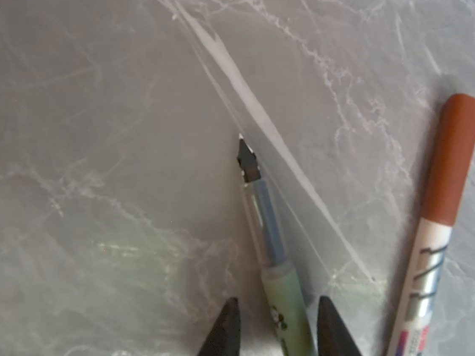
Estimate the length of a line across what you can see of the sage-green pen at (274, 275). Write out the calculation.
Real span ≈ 1.2 cm
Opposite edges: (261, 279), (296, 270)
Span in the image = √((296 - 261)² + (279 - 270)²) = 36 px
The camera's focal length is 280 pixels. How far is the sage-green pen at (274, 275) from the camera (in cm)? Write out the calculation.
Distance = focal length × real span / span in the image = 280 × 1.2 / 36 = 9.3 cm
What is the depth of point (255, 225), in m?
0.096
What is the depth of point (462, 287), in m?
0.108
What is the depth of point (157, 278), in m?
0.098
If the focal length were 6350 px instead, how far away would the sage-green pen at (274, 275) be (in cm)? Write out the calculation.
Distance = focal length × real span / span in the image = 6350 × 1.2 / 36 = 211.7 cm
